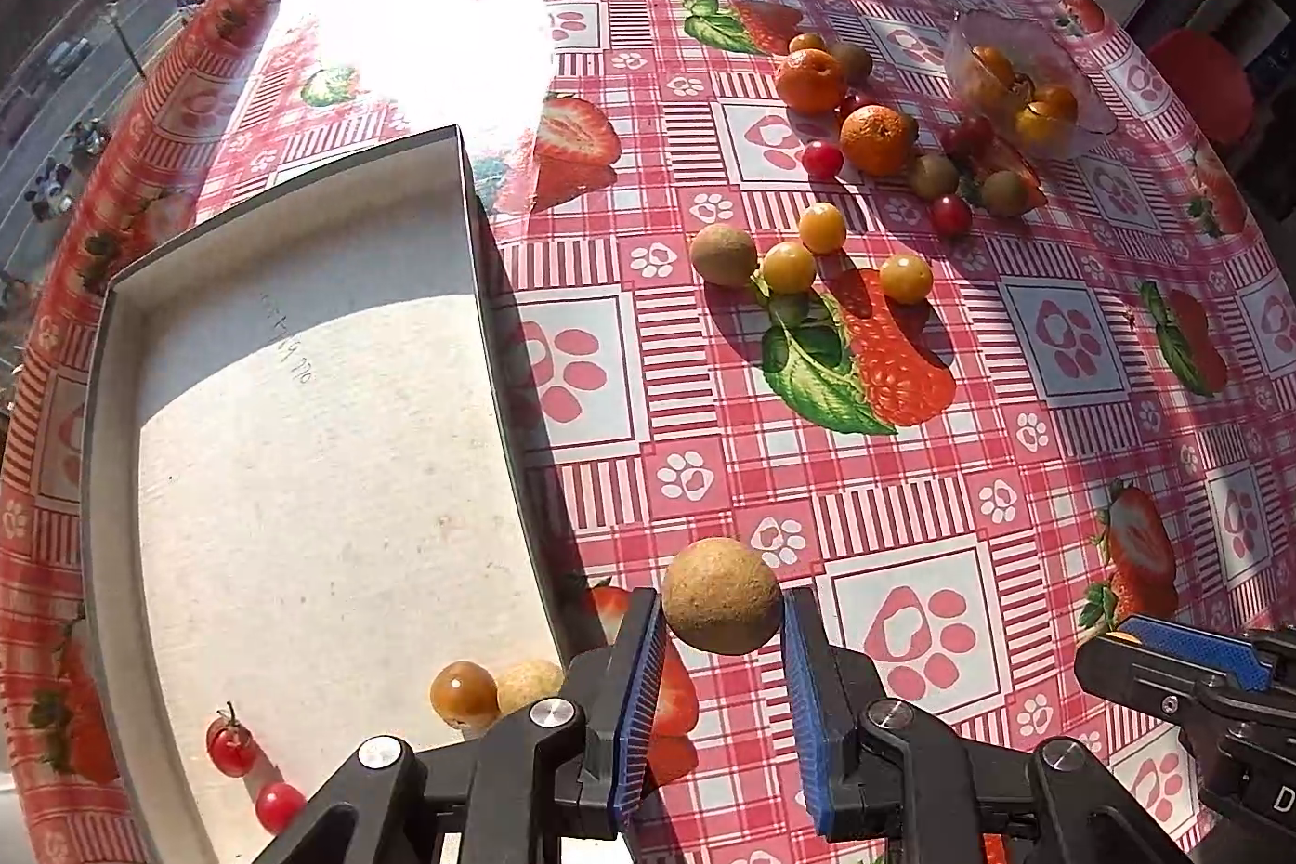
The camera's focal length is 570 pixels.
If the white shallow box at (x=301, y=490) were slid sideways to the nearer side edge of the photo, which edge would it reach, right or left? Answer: Left
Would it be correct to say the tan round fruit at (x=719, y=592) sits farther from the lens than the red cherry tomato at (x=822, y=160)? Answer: No
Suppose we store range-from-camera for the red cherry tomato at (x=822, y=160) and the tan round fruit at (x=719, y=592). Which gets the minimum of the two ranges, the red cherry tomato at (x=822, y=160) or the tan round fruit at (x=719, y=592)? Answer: The tan round fruit
